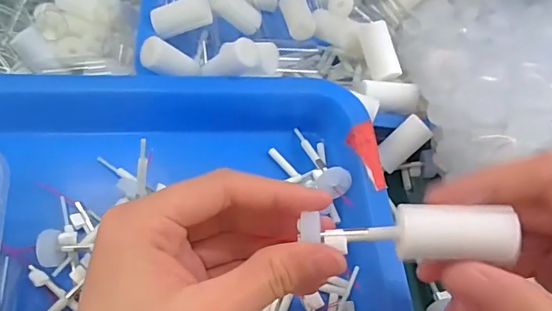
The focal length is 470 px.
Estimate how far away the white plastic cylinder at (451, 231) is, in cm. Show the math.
Opposite edges: (398, 234), (522, 235)
True size ≈ 4.5 cm
Apparent size = sqrt((522 - 398)^2 + (235 - 234)^2) = 124 px
Distance from the camera = focal length * true size / apparent size = 470 * 4.5 / 124 = 17.1 cm
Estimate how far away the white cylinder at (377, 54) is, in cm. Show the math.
Opposite edges: (369, 22), (388, 81)
True size ≈ 4.4 cm
Apparent size = sqrt((388 - 369)^2 + (81 - 22)^2) = 62 px
Distance from the camera = focal length * true size / apparent size = 470 * 4.4 / 62 = 33.4 cm
